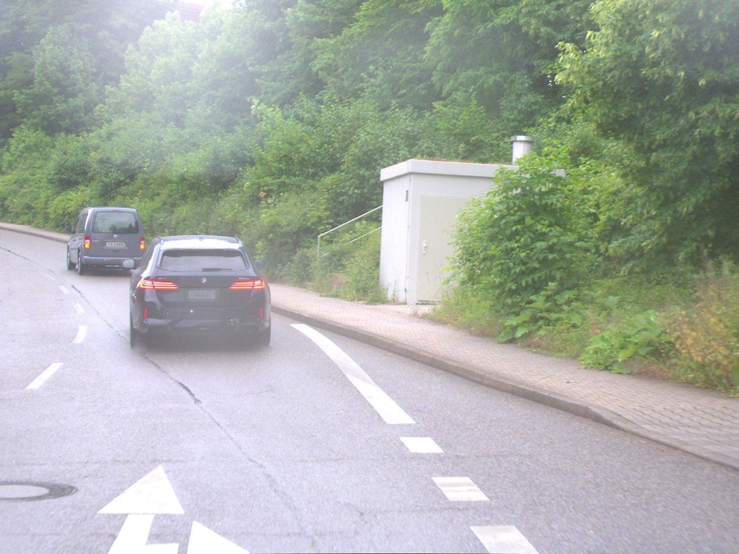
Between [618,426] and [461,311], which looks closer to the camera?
[618,426]

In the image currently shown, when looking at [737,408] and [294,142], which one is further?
[294,142]

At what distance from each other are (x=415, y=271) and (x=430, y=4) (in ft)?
52.1

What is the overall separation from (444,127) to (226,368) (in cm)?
2071

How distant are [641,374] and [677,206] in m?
3.07

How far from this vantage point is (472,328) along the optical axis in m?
23.2

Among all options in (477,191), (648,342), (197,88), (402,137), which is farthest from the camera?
(197,88)

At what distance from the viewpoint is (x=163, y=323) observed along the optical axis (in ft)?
66.4

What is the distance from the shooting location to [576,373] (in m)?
17.2

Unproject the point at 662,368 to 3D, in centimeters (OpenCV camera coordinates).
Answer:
(311, 97, 1682)

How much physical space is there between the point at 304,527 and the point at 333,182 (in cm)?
3219

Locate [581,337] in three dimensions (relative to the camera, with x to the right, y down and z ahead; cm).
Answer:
(267, 75, 1992)

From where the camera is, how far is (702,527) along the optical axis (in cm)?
896

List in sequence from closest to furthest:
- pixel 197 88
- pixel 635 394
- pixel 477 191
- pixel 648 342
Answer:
pixel 635 394, pixel 648 342, pixel 477 191, pixel 197 88

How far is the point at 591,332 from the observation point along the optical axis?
1981cm

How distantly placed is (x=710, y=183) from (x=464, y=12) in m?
23.1

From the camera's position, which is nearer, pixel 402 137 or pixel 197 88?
pixel 402 137

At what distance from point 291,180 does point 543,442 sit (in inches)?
1213

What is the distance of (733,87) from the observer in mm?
18742

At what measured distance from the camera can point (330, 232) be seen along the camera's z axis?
38665 millimetres

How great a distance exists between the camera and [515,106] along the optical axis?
3797 centimetres

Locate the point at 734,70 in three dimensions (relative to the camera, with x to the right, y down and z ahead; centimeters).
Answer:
(425, -239, 1839)

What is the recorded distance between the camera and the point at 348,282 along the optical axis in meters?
33.8
